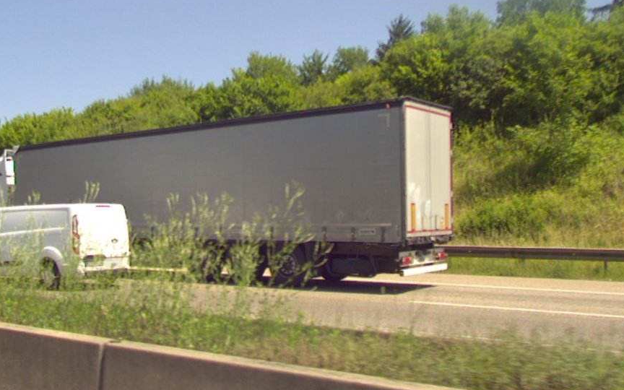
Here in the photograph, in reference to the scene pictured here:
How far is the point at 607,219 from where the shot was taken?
2390 centimetres

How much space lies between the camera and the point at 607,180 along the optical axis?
992 inches

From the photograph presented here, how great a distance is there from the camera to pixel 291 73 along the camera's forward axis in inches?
1562

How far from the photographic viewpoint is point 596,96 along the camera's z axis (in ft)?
94.3

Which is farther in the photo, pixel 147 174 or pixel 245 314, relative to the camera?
pixel 147 174

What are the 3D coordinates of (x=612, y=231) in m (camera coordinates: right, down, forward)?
(8.77, 1.09, 23.48)

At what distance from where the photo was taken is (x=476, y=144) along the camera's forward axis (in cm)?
1710

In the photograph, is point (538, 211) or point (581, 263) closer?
point (581, 263)

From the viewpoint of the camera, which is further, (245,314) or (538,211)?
(538,211)

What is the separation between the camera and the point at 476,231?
1695 centimetres

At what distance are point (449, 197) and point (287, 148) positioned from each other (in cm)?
379

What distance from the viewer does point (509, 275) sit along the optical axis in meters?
20.4

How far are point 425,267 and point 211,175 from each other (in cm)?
553

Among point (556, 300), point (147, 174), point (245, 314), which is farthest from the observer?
point (147, 174)

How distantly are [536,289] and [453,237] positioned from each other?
107 inches

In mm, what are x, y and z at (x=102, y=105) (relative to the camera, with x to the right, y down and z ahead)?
(-13528, -5717, 45276)

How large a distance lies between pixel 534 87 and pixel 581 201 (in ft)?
21.0

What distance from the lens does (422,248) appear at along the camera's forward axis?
51.6 ft

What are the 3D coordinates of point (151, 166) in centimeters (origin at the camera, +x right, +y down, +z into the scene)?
(-436, -75, 1909)

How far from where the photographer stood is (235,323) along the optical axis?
36.6 feet

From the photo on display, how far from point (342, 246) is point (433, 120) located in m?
3.38

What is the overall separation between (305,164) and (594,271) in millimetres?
8257

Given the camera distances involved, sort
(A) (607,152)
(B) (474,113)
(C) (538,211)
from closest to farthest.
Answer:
(B) (474,113) → (C) (538,211) → (A) (607,152)
